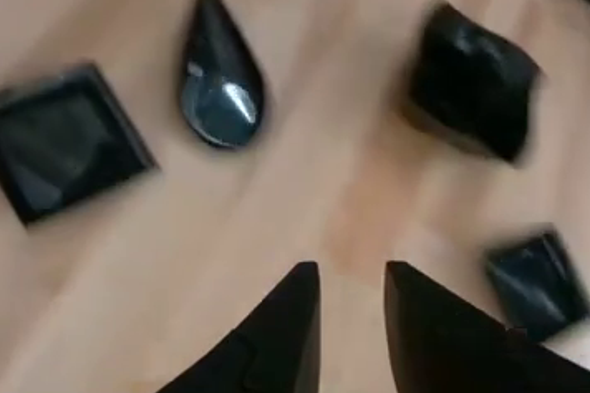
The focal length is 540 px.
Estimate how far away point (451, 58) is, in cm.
32.1
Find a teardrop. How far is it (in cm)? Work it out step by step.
Pixel: (219, 70)
Endpoints: (222, 2), (222, 148)
Size in the image = 148 - 2 = 146 px
True size ≈ 7.8 cm
Depth = focal length * true size / size in the image = 540 * 7.8 / 146 = 28.8 cm
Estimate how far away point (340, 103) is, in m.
0.316
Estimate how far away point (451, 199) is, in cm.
32.3
